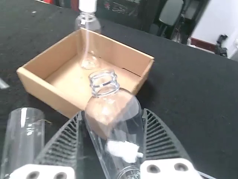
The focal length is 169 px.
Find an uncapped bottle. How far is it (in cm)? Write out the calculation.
Location: (102, 84)
Edges: (87, 126), (142, 122)
Size in the image = sqrt((142 - 87)^2 + (126 - 122)^2) = 55 px
Physical size ≈ 3.9 cm
Distance from the camera = focal length * physical size / size in the image = 169 * 3.9 / 55 = 12.0 cm
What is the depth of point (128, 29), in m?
0.42
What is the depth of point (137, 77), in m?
0.32
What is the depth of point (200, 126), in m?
0.28
